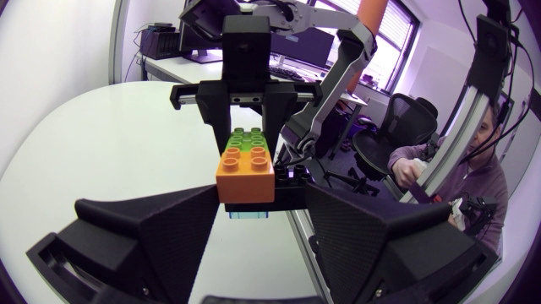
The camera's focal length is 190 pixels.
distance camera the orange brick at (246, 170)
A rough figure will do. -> About 11 centimetres.
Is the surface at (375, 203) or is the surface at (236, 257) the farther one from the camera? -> The surface at (236, 257).
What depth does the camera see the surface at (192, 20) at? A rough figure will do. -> About 17 centimetres.
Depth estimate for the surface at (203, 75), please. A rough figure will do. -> About 105 centimetres.
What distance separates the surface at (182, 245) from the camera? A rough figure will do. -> About 7 centimetres.
